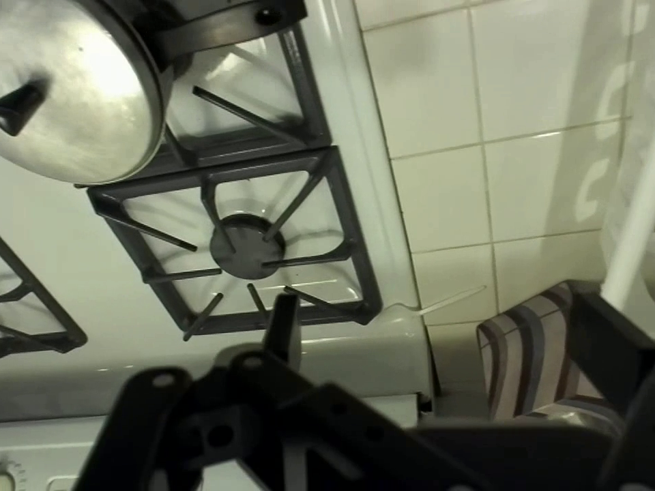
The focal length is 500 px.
The actual distance between the surface at <451, 324> and the lid near <78, 63> is close to 45.2 centimetres.
For the surface at <353, 164> versus the lid near <78, 63>, closer to the camera is the lid near <78, 63>.
Seen from the camera, the surface at <48, 101> lies at a depth of 34.4 centimetres.
Along the camera's viewing axis, the surface at <129, 146> is 36.5 centimetres out.
The camera is separated from the surface at <230, 367> by 11.5 centimetres.
